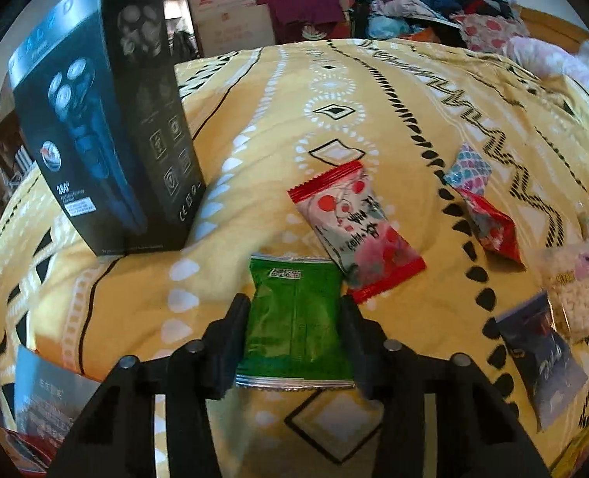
Does the spot at (346, 204) or the spot at (280, 123) sit farther from the camera? Answer: The spot at (280, 123)
What is the distance between the camera and the spot at (363, 201)? Answer: Roughly 12.8 cm
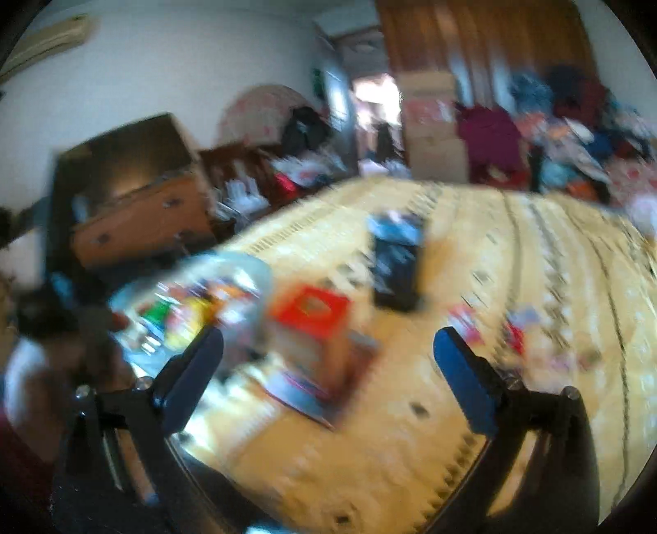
Does the spot at (297, 399) or the spot at (396, 152) sit farther from the camera? Answer: The spot at (396, 152)
What is the distance between the camera and the spot at (253, 235)? Answer: Roughly 90.0 cm
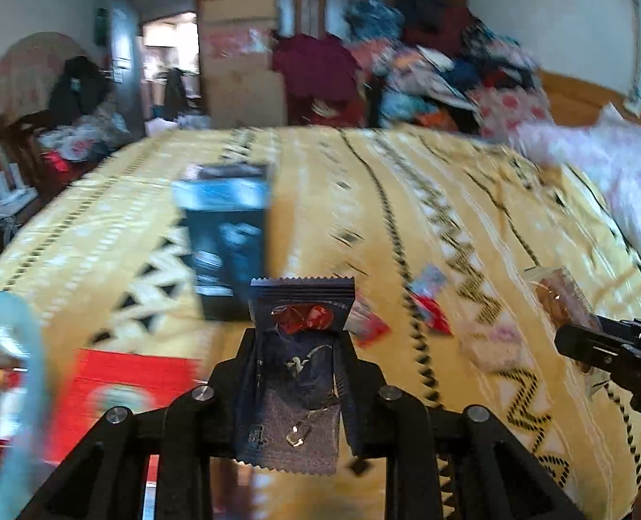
Does the spot at (494, 67) or the spot at (517, 303) sit farther from the camera? Answer: The spot at (494, 67)
What is the distance between the camera and the spot at (171, 323)? Answer: Roughly 33.5 cm
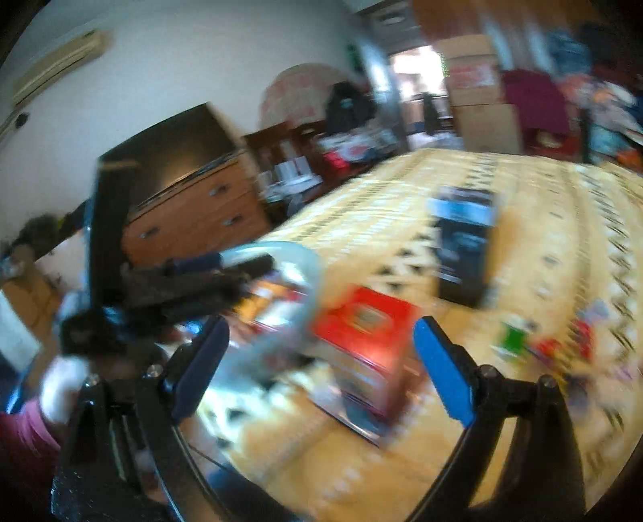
Does the spot at (424, 191) or the spot at (452, 158) sit farther from the camera? Answer: The spot at (452, 158)
What is the distance between the camera and the spot at (477, 246)? Answer: Roughly 30.9 cm
